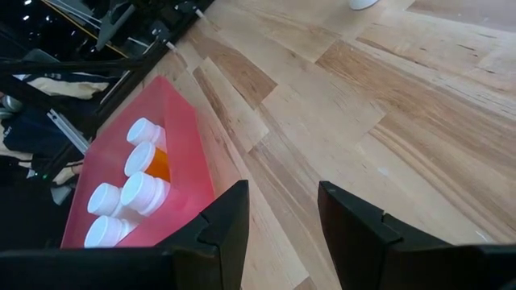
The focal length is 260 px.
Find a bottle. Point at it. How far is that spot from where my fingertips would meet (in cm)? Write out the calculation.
Where the fingertips would meet: pixel (287, 188), depth ≈ 10.9 cm
Bottle: pixel (146, 188), depth ≈ 25.5 cm
Forward = object depth − fingertip depth = 25.5 − 10.9 = 14.6 cm
Right of the fingertips ≈ -12.5 cm
Down from the fingertips ≈ 2.5 cm
Distance = √(forward² + right² + down²) = √(14.6² + (-12.5)² + 2.5²) = 19.4 cm
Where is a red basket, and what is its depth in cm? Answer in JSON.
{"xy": [110, 144], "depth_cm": 43.2}
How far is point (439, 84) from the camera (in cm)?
20.0
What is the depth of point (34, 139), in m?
1.309
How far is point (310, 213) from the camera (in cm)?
21.3
